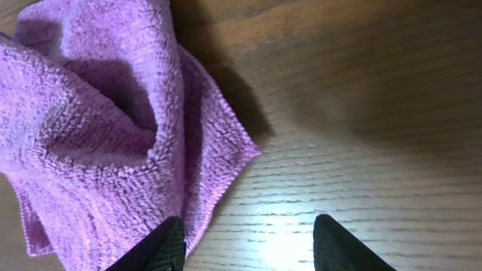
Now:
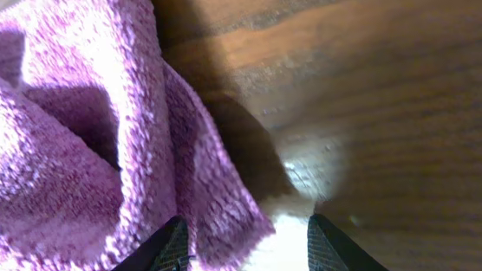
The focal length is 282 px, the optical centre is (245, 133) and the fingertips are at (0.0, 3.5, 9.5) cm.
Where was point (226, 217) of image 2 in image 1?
[226, 141]
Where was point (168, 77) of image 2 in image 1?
[179, 53]
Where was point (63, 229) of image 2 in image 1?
[107, 157]
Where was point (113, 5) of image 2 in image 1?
out of view
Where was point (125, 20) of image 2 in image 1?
[154, 8]
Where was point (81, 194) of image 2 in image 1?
[115, 136]
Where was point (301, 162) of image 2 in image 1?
[276, 107]
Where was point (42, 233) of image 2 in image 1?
[93, 157]
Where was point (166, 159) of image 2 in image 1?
[183, 108]
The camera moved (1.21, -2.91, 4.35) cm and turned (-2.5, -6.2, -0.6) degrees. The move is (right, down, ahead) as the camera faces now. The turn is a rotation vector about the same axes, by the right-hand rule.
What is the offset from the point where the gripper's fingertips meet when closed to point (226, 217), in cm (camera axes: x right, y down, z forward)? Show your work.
In image 1: (226, 141)
Lens distortion: small
With the camera's turn undone = (226, 141) rotated by (2.5, 6.2, 0.6) degrees = (257, 129)
Shift in y = 129 - 217 = -88 px
Pixels from centre = 129 - 133 = -4 px
Depth = (focal length · move down - pixels from centre · move ahead) / shift = (282 · (-2.91) - (-4) · 4.35) / (-88) = (-820.62 - (-17.4)) / (-88) = -803.22 / (-88) = 9.1 cm
Right of the camera = (x - centre x) · depth / focal length = (226 - 245) · 9.1 / 282 = -0.6 cm
Down from the camera = (y - centre y) · depth / focal length = (217 - 133) · 9.1 / 282 = 2.7 cm
Offset = (right, down, depth) - fingertips = (-0.6, 2.7, 9.1) - (0.0, 3.5, 9.5) = (-0.6, -0.8, -0.4) cm
Between the fingers? yes
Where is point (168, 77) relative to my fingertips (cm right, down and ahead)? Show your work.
In image 1: (179, 53)
Lens distortion: small
With the camera's turn undone = (179, 53) rotated by (2.5, 6.2, 0.6) degrees = (211, 41)
Shift in x = 211 - 168 = 43 px
Pixels from centre = 211 - 245 = -34 px
Depth = (focal length · move right - pixels from centre · move ahead) / shift = (282 · 1.21 - (-34) · 4.35) / 43 = (341.22 - (-147.9)) / 43 = 489.12 / 43 = 11.4 cm
Right of the camera = (x - centre x) · depth / focal length = (168 - 245) · 11.4 / 282 = -3.1 cm
Down from the camera = (y - centre y) · depth / focal length = (77 - 133) · 11.4 / 282 = -2.3 cm
Offset = (right, down, depth) - fingertips = (-3.1, -2.3, 11.4) - (0.0, 3.5, 9.5) = (-3.1, -5.8, 1.9) cm
Between the fingers? no
